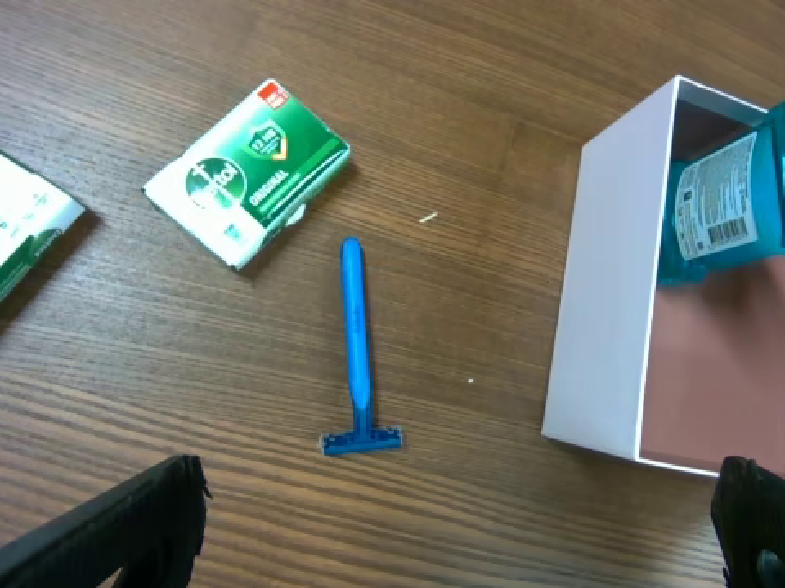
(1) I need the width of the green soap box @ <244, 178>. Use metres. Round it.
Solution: ~0.06 metres
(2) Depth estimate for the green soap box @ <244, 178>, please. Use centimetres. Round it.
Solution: ~26 centimetres
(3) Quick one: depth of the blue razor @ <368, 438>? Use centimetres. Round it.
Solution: ~28 centimetres
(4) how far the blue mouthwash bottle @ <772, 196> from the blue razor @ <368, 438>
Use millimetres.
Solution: ~234 millimetres
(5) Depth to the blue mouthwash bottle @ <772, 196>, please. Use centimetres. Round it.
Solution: ~25 centimetres
